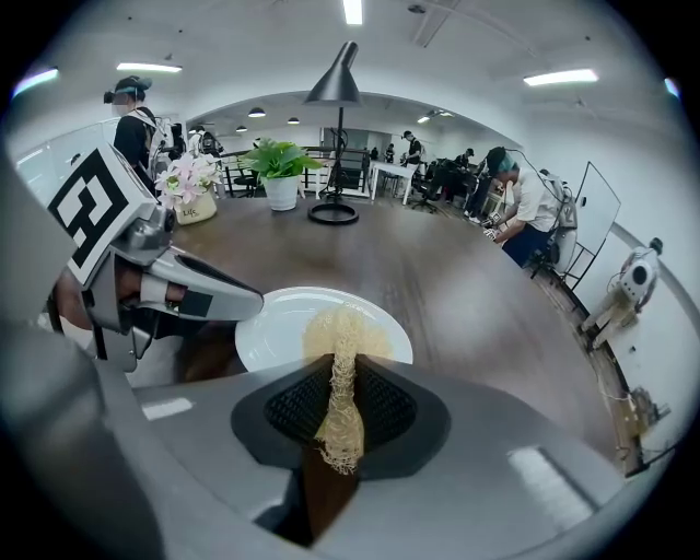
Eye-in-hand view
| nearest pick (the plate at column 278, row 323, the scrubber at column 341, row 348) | The scrubber. |
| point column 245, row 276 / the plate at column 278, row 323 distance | 4.4 in. |
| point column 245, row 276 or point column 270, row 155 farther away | Point column 270, row 155. |
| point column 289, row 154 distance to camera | 13.4 in. |
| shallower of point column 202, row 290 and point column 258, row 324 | Point column 202, row 290. |
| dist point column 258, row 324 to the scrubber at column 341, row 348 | 4.1 in. |
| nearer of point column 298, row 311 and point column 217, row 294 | Point column 217, row 294. |
